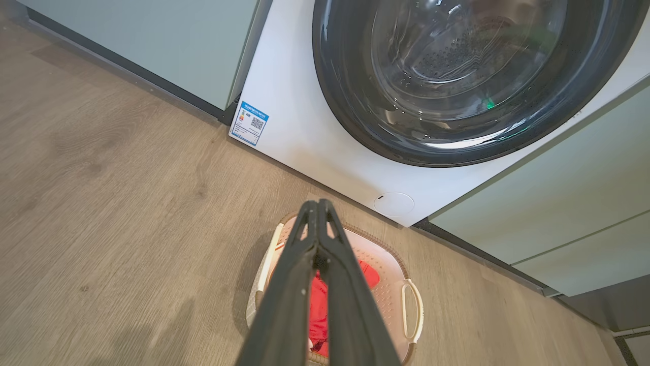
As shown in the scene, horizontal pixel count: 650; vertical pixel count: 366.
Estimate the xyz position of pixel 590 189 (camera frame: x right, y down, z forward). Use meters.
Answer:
(0.673, 0.035, 0.596)

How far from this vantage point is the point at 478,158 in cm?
51.0

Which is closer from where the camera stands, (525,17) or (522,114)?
(525,17)

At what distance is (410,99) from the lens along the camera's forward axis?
1.626ft

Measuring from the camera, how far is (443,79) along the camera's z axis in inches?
18.34

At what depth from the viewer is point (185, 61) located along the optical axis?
1.728 ft

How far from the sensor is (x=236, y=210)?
564 millimetres

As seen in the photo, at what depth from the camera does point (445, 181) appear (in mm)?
627

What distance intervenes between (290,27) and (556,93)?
47.1 cm

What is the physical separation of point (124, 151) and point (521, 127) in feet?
2.616

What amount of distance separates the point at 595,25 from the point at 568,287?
3.645 ft

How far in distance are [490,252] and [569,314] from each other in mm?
666

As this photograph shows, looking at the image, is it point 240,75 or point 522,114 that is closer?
point 522,114

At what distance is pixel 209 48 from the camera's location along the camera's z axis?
496 millimetres

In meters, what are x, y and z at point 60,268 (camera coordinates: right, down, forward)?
(-0.406, 0.143, 0.360)

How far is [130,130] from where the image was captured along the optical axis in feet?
1.806

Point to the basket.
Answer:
[391,275]

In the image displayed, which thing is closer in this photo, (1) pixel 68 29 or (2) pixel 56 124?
(2) pixel 56 124
